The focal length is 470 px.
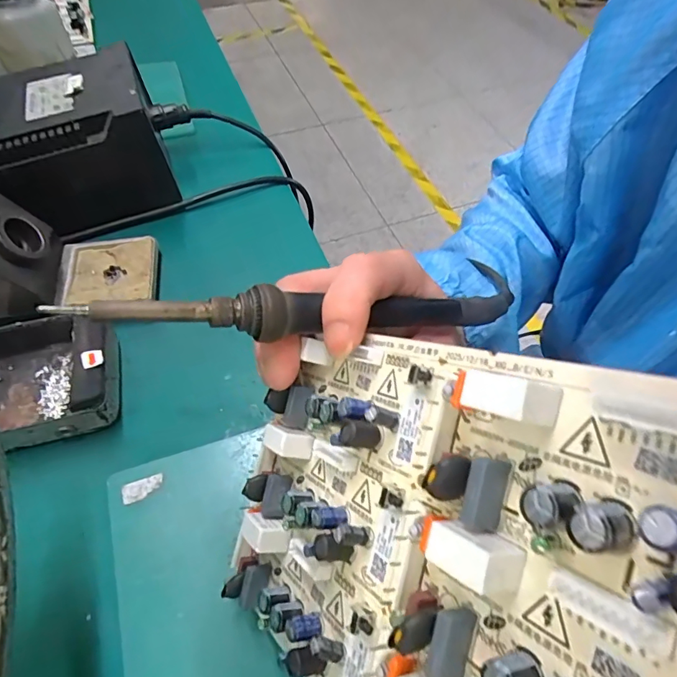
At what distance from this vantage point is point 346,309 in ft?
0.59

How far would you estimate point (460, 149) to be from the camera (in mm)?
1678

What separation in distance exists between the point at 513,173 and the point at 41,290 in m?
0.36

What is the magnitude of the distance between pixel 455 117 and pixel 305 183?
677 millimetres

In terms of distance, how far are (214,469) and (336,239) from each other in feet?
3.97

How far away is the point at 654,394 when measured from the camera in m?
0.10

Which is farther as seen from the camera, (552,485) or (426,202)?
(426,202)

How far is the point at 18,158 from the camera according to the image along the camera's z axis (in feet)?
1.07

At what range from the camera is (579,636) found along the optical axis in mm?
106

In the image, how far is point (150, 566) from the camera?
9.39 inches

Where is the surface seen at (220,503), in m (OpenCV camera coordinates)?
(-0.067, 0.093, 0.258)

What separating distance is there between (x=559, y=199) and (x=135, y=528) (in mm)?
337

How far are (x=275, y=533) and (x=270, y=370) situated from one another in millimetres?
70

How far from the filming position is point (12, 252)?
0.29 metres

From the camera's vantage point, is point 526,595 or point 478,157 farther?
point 478,157

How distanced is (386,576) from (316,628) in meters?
0.04

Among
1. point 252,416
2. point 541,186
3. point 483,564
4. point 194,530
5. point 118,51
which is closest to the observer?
point 483,564

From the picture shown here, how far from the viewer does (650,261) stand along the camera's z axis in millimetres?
257

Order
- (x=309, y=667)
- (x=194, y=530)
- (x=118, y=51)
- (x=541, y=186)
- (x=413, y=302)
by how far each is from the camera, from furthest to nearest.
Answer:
(x=118, y=51)
(x=541, y=186)
(x=194, y=530)
(x=413, y=302)
(x=309, y=667)

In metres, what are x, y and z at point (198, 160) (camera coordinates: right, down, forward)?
(-0.136, -0.172, 0.449)

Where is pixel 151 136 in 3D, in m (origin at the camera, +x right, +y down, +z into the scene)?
(-0.149, -0.160, 0.367)

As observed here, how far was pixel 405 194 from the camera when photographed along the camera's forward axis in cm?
150.2

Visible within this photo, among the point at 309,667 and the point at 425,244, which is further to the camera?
the point at 425,244
